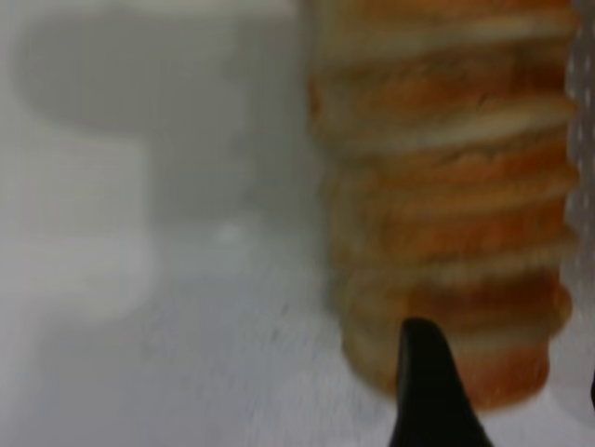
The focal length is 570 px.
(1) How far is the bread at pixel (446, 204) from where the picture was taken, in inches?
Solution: 5.2in.
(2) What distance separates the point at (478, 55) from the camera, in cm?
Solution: 12.9cm.
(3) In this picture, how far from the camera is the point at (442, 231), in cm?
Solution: 13.3cm.
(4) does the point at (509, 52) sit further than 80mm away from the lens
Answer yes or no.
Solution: Yes.
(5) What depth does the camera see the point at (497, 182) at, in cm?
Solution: 13.3cm.
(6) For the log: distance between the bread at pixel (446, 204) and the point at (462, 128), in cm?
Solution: 1.7cm.
